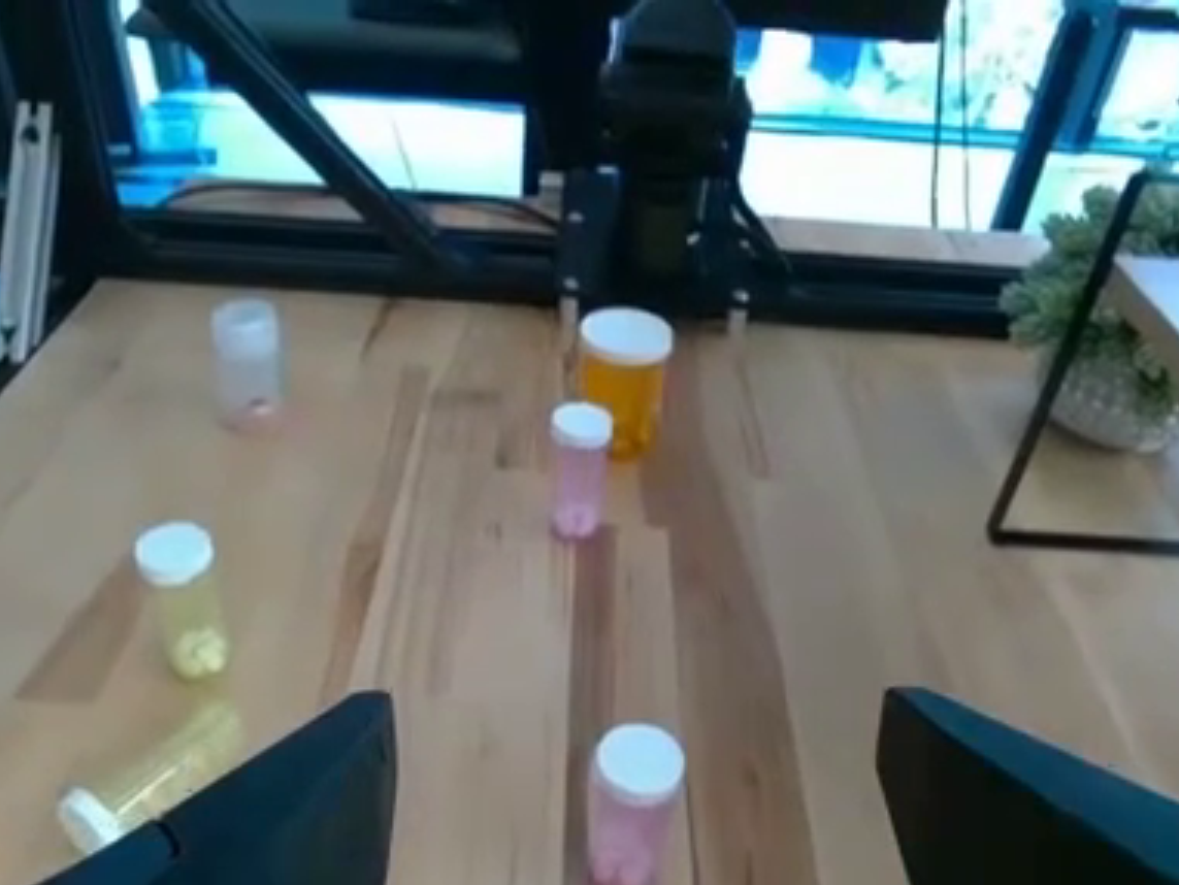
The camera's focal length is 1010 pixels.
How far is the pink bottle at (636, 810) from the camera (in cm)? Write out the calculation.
True size ≈ 2.6 cm
Endpoints: (589, 810), (673, 810)
Size in the image = 673 - 589 = 84 px
Depth = focal length · true size / size in the image = 1010 · 2.6 / 84 = 31.3 cm
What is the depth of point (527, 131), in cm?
98.0
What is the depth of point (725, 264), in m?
0.641
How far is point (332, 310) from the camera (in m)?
0.633
